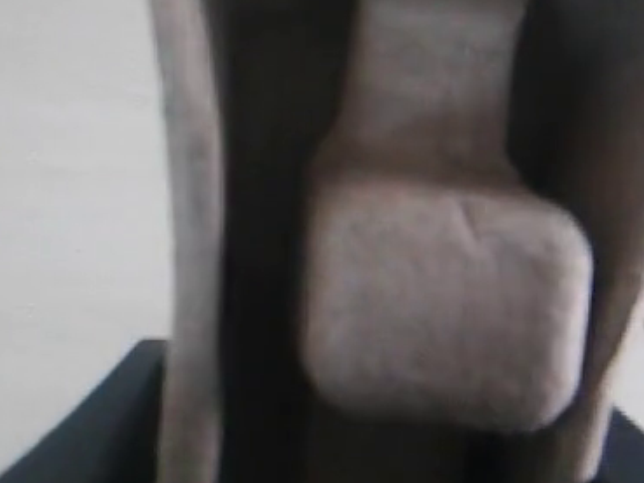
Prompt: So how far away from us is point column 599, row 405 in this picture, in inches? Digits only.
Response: 3.4

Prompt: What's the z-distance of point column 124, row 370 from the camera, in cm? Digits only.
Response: 10.7

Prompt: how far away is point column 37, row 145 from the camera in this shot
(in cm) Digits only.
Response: 42.8

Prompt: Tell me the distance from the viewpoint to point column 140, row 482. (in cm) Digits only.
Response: 9.2

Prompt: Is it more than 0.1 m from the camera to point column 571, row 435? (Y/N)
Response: N

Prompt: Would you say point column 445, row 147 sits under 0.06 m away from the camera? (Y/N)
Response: N

